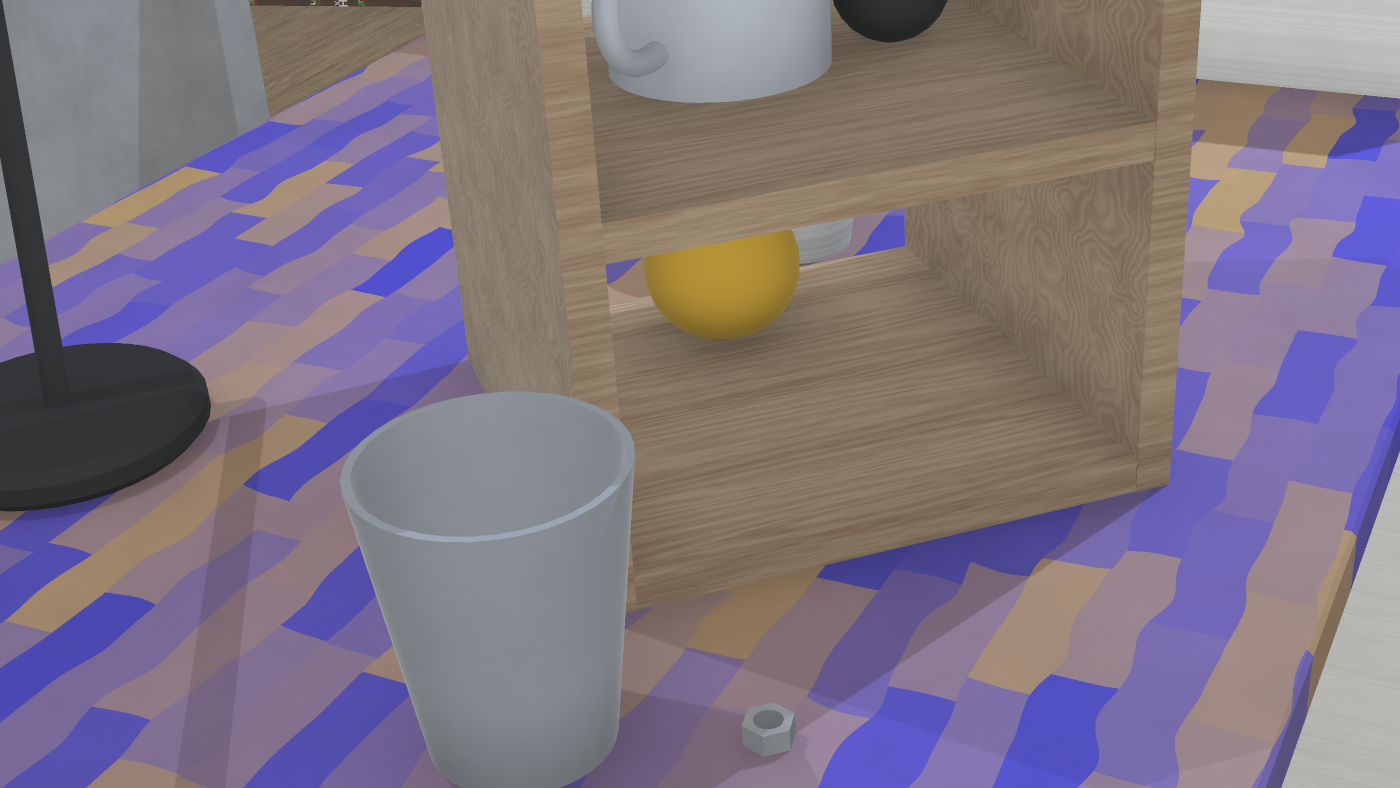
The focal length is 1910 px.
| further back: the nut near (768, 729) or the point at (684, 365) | The point at (684, 365). |
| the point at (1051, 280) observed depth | 790 mm. |
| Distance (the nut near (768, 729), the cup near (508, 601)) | 109 mm. |
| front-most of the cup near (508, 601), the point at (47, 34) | The cup near (508, 601). |
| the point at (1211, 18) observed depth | 1146 mm. |
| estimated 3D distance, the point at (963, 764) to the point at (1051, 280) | 248 mm. |
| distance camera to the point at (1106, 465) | 746 mm. |
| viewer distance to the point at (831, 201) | 654 mm. |
